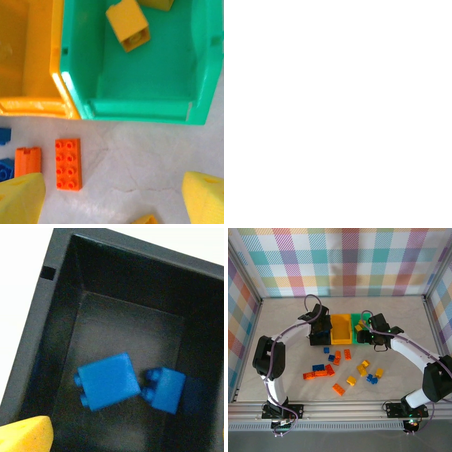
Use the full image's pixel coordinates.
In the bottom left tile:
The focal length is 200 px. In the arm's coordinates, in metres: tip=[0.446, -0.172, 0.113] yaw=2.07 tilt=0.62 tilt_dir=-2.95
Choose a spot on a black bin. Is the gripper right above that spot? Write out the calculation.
Black bin: pixel (27, 345)
Where the gripper would land: (116, 404)
Offset right in the picture ~ -0.052 m
Offset up in the picture ~ 0.039 m
Picture right, in the arm's axes = (cos(yaw), sin(yaw)) = (cos(2.07), sin(2.07)) = (-0.479, 0.878)
Picture up, in the arm's axes = (-sin(yaw), cos(yaw)) = (-0.878, -0.479)
Move = offset right * picture right + offset up * picture up = -0.052 * (-0.479, 0.878) + 0.039 * (-0.878, -0.479) = (-0.009, -0.064) m
New position = tip + move = (0.446, -0.172) + (-0.009, -0.064) = (0.437, -0.236) m
Length of the move = sqrt((-0.009)**2 + (-0.064)**2) = 0.065 m
Lined up (within 0.02 m)? 0.065 >= 0.02, so no
